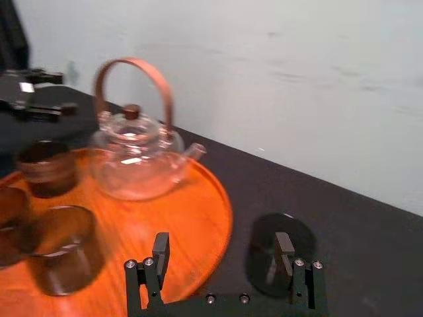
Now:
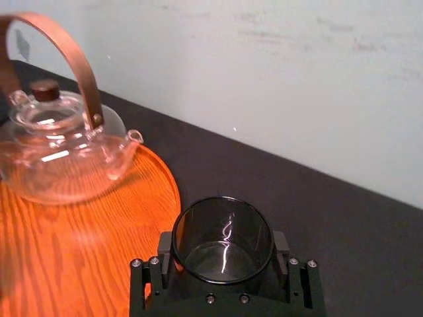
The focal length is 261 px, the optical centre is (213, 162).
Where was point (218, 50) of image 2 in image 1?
[251, 85]
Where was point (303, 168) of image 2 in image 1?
[319, 182]
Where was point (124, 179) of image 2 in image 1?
[179, 184]
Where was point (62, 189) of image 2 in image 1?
[136, 188]
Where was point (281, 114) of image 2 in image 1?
[301, 137]
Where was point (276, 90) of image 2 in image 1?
[298, 118]
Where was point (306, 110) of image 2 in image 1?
[322, 134]
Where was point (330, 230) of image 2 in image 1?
[344, 228]
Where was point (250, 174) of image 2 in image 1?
[277, 184]
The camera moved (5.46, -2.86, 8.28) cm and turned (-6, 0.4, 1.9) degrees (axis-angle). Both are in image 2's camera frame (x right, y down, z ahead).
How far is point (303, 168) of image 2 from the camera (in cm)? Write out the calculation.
Match in image 1: (319, 182)
Lens distortion: small
Without the rotation = (319, 182) rotated by (6, -0.4, -1.9) degrees = (317, 151)
Parallax in y = 151 - 168 = -17 px
Pixels from centre = 151 - 162 = -11 px
Depth = (focal length * move down - pixels from centre * move ahead) / parallax = (261 * (-2.86) - (-11) * 8.28) / (-17) = (-746.46 - (-91.08)) / (-17) = -655.38 / (-17) = 38.6 cm
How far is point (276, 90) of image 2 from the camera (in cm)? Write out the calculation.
Match in image 1: (298, 118)
Lens distortion: small
Without the rotation = (298, 118) rotated by (6, -0.4, -1.9) degrees = (296, 87)
Parallax in x = 296 - 276 = 20 px
Pixels from centre = 296 - 213 = 83 px
Depth = (focal length * move right - pixels from centre * move ahead) / parallax = (261 * 5.46 - 83 * 8.28) / 20 = (1425.06 - 687.24) / 20 = 737.82 / 20 = 36.9 cm
